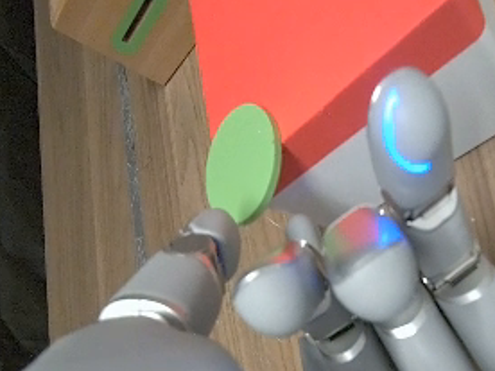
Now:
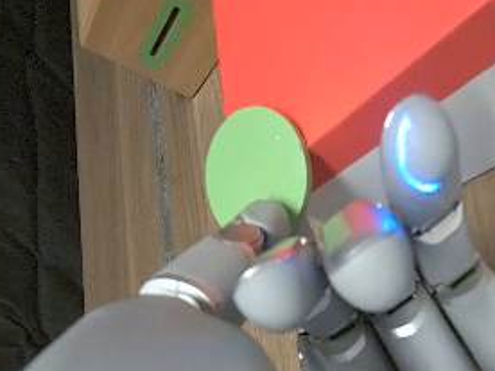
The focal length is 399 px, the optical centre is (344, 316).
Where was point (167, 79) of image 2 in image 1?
[139, 66]
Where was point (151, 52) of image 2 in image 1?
[123, 39]
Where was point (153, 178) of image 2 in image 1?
[123, 164]
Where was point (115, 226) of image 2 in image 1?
[82, 214]
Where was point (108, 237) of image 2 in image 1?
[74, 225]
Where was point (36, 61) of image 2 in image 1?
out of view
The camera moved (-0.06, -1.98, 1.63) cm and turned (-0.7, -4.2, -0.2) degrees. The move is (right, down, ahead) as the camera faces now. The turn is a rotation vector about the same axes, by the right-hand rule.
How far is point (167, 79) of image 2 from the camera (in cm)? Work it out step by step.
Same point in image 1: (139, 66)
Lens distortion: small, but non-square pixels can throw off triangulation
Depth by eye ≈ 34.6 cm
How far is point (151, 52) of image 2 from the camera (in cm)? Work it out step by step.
Same point in image 1: (123, 39)
Lens distortion: small, but non-square pixels can throw off triangulation
Depth by eye ≈ 32.4 cm
